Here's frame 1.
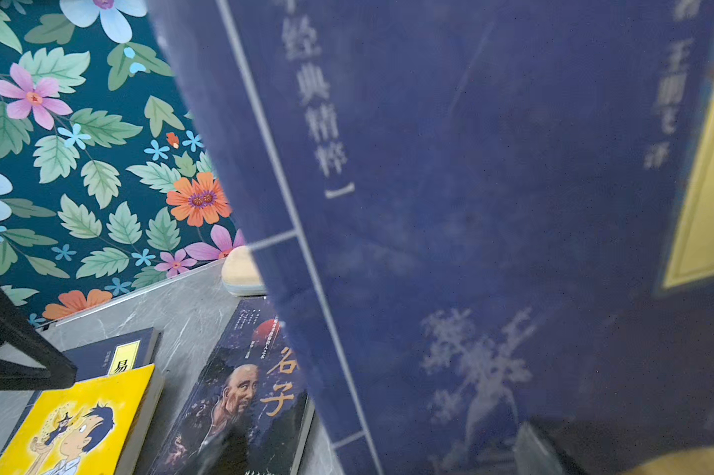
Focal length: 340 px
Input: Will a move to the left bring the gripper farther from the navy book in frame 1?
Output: Nope.
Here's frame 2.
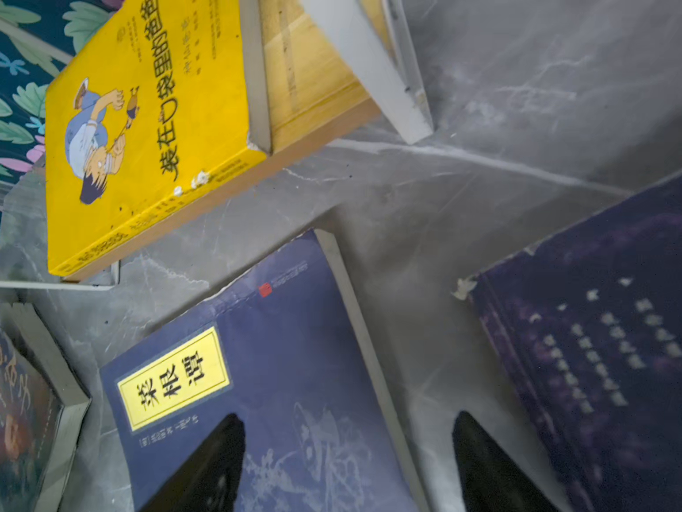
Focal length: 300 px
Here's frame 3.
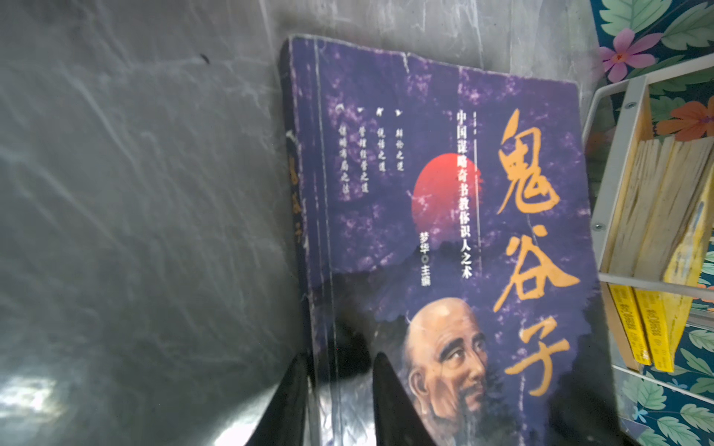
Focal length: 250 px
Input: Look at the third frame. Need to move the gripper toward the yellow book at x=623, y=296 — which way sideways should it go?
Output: right
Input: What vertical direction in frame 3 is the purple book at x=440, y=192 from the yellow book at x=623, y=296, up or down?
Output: up
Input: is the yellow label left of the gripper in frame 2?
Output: Yep.
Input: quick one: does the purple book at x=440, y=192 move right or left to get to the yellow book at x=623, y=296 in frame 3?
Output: right
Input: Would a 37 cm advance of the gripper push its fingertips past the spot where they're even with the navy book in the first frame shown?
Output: Yep.
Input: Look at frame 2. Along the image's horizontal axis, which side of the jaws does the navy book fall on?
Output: left
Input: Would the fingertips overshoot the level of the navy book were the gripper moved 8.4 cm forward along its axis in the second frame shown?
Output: Yep.
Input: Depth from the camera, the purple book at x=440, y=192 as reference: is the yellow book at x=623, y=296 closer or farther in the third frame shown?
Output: farther
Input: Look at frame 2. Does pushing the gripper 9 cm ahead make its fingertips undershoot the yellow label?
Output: Nope.
